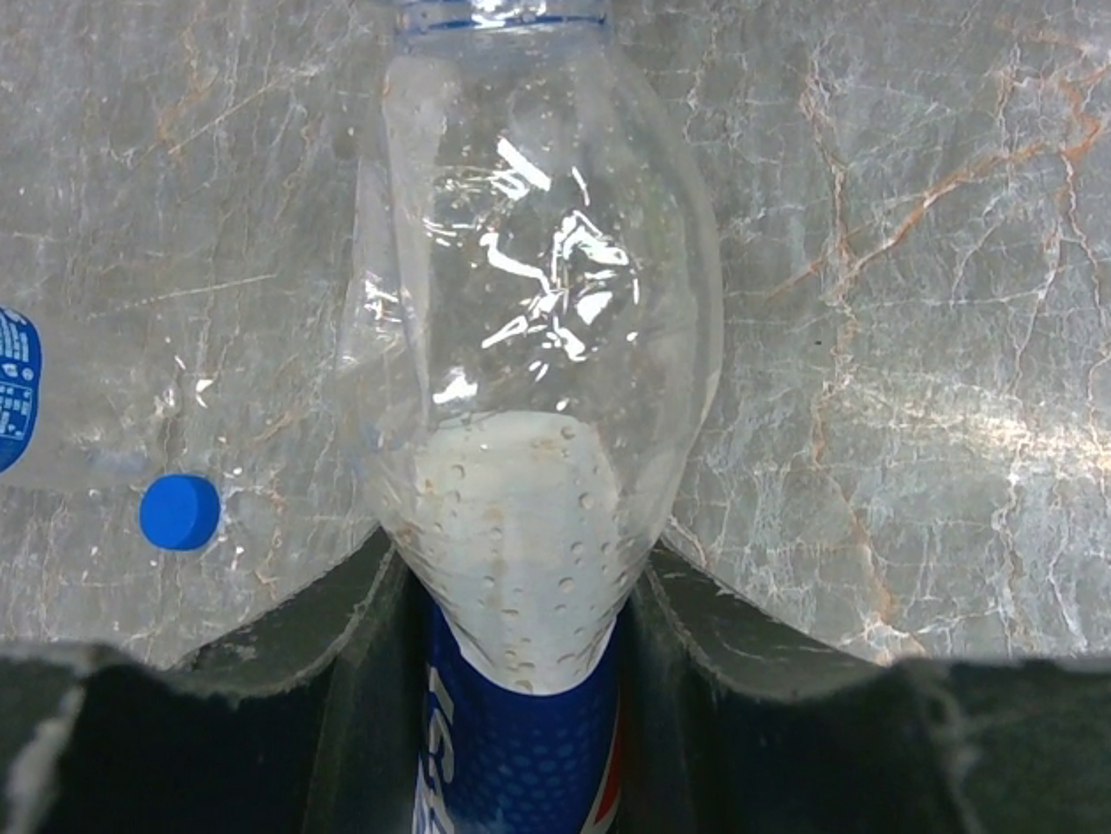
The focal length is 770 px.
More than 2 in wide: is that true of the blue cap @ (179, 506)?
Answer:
No
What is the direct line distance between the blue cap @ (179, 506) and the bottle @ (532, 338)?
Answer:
10.1 in
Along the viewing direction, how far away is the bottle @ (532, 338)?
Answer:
3.3 in
